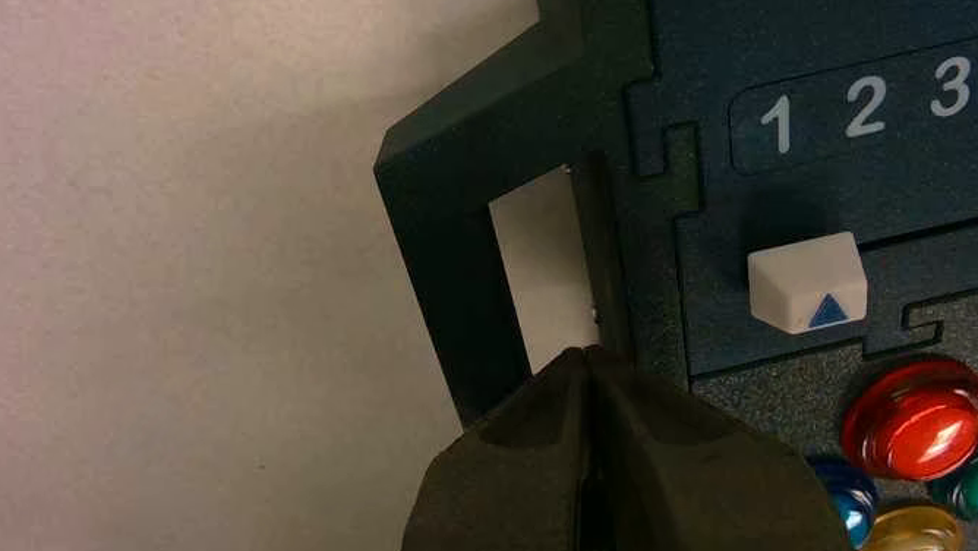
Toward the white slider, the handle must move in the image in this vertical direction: down.
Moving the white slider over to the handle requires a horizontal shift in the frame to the left.
